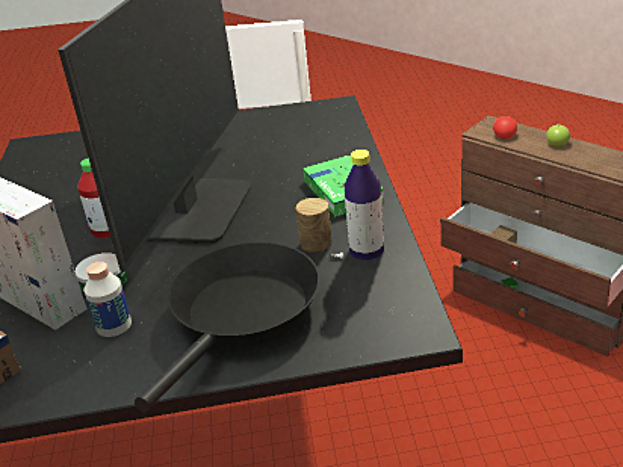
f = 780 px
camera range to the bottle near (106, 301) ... 1.22 metres
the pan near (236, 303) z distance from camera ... 1.28 metres
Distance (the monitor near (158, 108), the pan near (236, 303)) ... 0.36 metres
